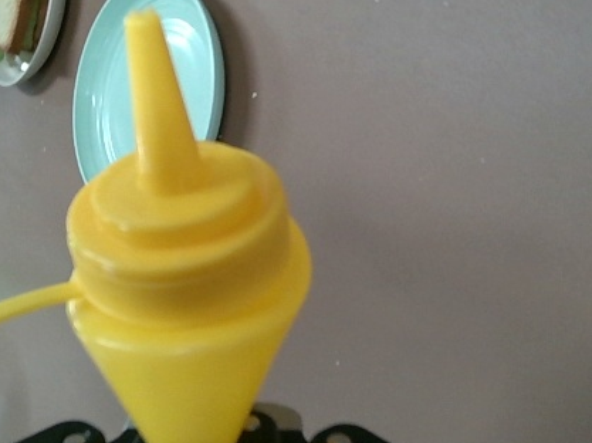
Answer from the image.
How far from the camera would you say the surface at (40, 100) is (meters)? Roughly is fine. Around 0.59 m.
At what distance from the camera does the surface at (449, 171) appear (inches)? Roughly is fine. Maybe 11 in.
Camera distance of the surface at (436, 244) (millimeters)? Roughly 285 mm.
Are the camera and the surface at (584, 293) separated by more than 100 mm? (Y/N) Y
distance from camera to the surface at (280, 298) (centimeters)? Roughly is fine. Around 10 cm.
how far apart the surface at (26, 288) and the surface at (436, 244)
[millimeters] roughly 503 mm
